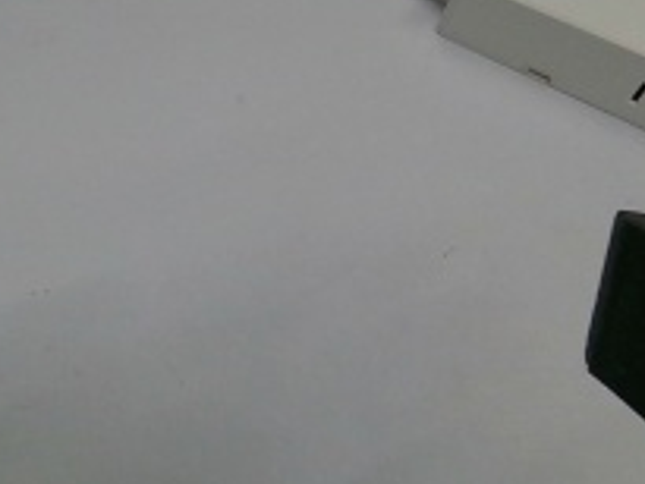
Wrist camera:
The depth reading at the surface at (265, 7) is 25.1 cm.
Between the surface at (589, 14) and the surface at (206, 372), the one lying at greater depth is the surface at (589, 14).
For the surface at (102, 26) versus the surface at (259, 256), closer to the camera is the surface at (259, 256).
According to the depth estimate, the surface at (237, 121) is 21.0 cm from the camera.
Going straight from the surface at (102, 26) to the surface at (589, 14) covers 16.6 cm.
